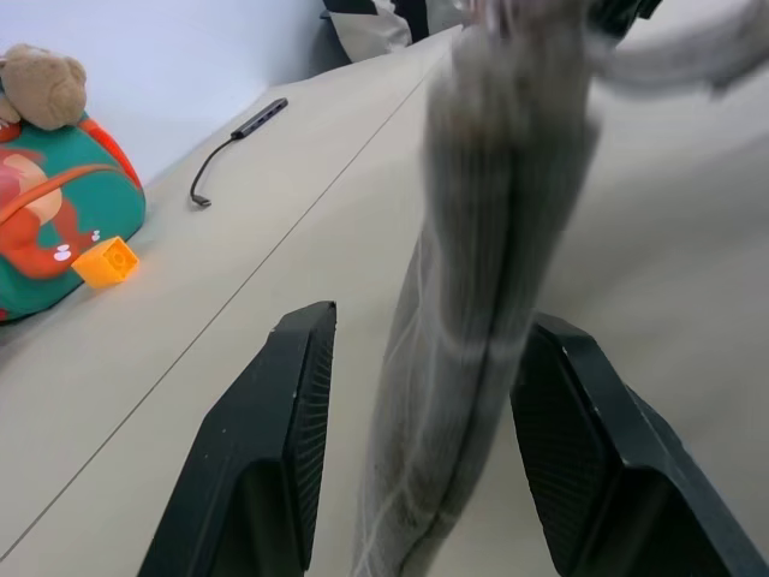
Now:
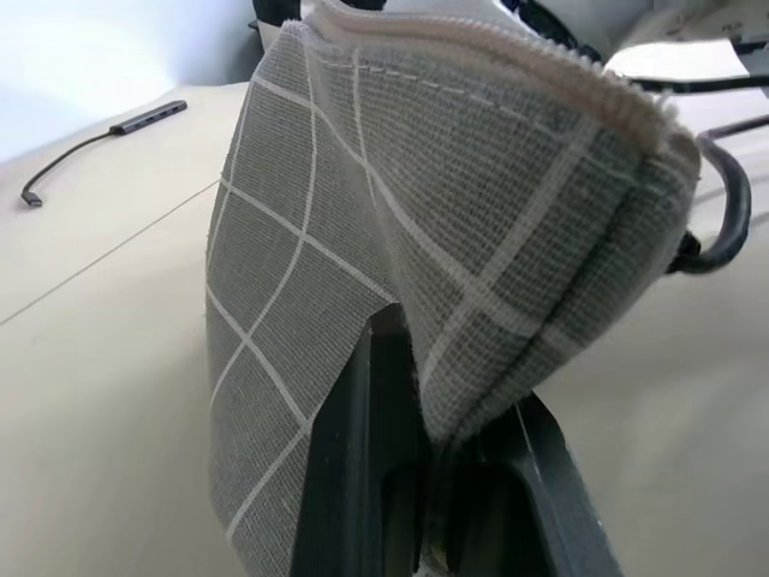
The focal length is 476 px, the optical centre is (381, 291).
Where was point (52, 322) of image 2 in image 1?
[277, 282]
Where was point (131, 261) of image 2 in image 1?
[316, 229]
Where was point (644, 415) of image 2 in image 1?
out of view
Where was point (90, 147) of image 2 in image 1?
[221, 152]
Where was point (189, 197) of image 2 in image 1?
[337, 173]
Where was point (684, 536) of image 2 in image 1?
out of view
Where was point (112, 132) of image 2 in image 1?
[234, 138]
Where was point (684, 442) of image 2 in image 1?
out of view
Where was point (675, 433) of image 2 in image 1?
out of view
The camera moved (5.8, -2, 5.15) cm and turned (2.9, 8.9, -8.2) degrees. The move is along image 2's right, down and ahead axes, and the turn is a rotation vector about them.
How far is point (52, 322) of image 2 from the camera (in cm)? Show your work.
In image 1: (277, 282)
Lens distortion: small
With the camera's turn undone = (277, 282) rotated by (-2.9, -8.9, 8.2) degrees = (197, 285)
Parallax in x = 197 − 52 = 145 px
Pixels from centre = 197 − 381 = -184 px
Depth = (focal length × move right − pixels from centre × move ahead) / parallax = (476 × 5.8 − (-184) × 5.15) / 145 = (2760.8 − (-947.6)) / 145 = 3708.4 / 145 = 25.6 cm
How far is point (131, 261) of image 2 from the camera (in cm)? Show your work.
In image 1: (316, 229)
Lens distortion: small
With the camera's turn undone = (316, 229) rotated by (-2.9, -8.9, 8.2) degrees = (247, 237)
Parallax in x = 247 − 131 = 116 px
Pixels from centre = 247 − 381 = -134 px
Depth = (focal length × move right − pixels from centre × move ahead) / parallax = (476 × 5.8 − (-134) × 5.15) / 116 = (2760.8 − (-690.1)) / 116 = 3450.9 / 116 = 29.7 cm
